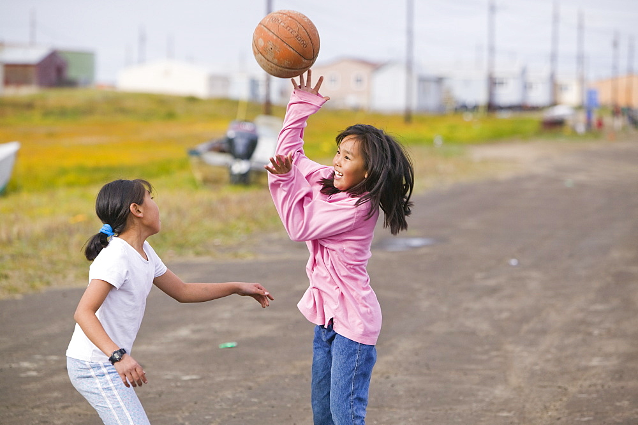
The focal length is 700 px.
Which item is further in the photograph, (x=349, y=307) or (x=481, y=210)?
(x=481, y=210)

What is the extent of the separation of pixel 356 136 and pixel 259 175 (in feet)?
40.6

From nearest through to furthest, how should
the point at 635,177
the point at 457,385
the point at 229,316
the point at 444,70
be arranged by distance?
the point at 457,385 → the point at 229,316 → the point at 635,177 → the point at 444,70

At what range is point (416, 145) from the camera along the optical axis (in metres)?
29.5

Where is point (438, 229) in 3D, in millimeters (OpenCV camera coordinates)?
(1902, 269, 11195)

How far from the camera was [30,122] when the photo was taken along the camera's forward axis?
1319 inches

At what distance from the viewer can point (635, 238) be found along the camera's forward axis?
10.3 m

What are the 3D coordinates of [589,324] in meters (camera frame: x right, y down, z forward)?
(2.40, 0.99, 6.24)

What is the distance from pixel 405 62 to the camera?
62.5m

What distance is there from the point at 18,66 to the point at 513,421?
61.2 metres

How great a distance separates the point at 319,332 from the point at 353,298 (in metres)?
0.23

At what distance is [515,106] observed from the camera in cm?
6838

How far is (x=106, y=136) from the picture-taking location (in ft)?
92.9

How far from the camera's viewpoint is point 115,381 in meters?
2.81

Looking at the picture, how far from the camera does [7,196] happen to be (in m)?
13.9

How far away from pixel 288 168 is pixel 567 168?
20.6m

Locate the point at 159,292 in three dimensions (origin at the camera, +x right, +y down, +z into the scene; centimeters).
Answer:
(-164, 83, 727)

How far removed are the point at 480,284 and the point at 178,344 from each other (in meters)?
3.56

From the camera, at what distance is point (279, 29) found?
3.92 metres

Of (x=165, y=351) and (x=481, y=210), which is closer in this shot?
(x=165, y=351)

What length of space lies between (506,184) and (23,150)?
15028 millimetres

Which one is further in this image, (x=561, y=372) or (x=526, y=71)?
(x=526, y=71)

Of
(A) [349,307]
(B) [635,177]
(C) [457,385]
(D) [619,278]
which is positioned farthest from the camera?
(B) [635,177]
